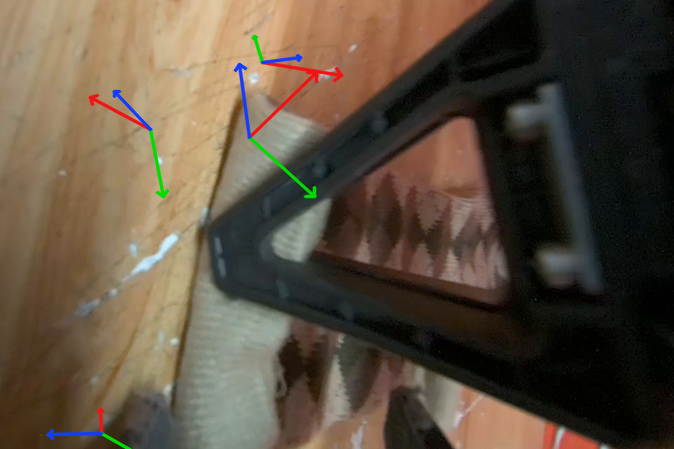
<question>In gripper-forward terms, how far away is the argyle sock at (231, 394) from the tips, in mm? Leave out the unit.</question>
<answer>9</answer>
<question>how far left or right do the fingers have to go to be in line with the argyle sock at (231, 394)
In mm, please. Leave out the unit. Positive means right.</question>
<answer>-11</answer>
